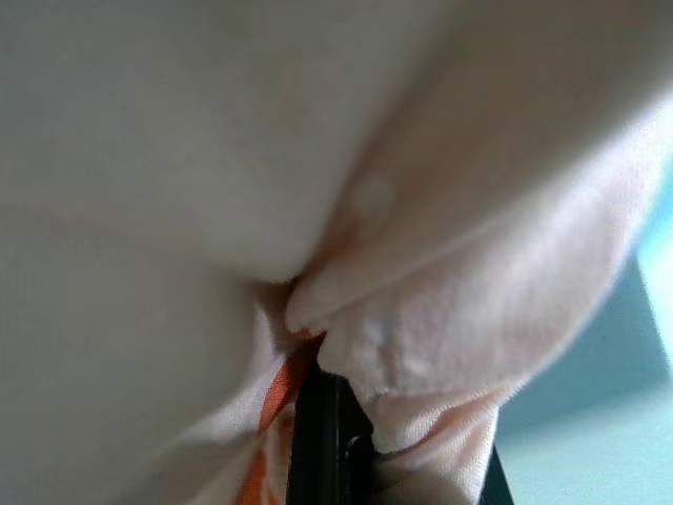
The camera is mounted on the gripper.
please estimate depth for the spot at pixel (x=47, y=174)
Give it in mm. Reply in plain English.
The range from the camera to the spot at pixel (x=47, y=174) is 62mm.
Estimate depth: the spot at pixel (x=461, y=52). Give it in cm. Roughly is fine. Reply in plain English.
From the viewpoint of this photo, the spot at pixel (x=461, y=52) is 7cm away.
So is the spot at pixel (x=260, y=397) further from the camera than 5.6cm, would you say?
Yes.
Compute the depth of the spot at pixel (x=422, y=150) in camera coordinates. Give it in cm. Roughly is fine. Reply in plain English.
Along the camera's viewing axis, the spot at pixel (x=422, y=150) is 7cm out.
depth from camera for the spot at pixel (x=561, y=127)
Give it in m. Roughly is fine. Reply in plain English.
The spot at pixel (x=561, y=127) is at a depth of 0.07m.
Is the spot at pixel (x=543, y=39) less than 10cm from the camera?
Yes.
